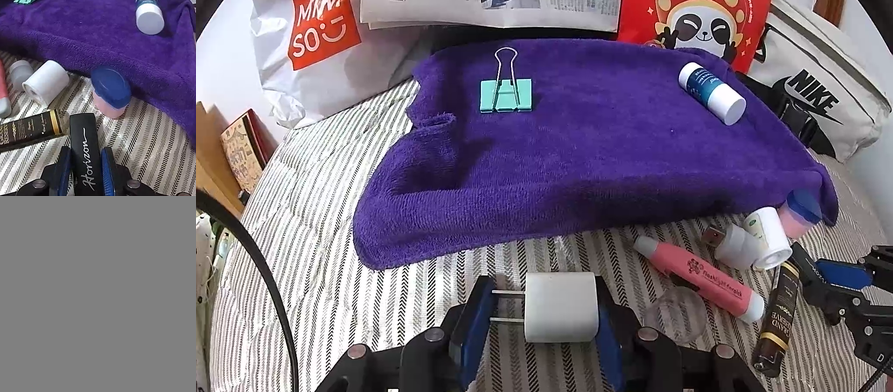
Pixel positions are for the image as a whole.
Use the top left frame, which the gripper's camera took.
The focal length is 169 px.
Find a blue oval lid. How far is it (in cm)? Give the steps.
Pixel: (111, 90)
Edge pixels: (93, 69), (128, 103)
Size in pixels = √((128 - 93)² + (103 - 69)²) = 49 px
True size ≈ 3.6 cm
Depth = focal length · true size / size in pixels = 169 · 3.6 / 49 = 12.4 cm
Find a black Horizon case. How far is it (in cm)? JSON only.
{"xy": [87, 164], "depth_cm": 11.2}
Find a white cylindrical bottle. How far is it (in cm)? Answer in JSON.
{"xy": [46, 83], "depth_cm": 13.0}
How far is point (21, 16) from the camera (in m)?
0.221
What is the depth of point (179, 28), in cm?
17.6
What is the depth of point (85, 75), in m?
0.157
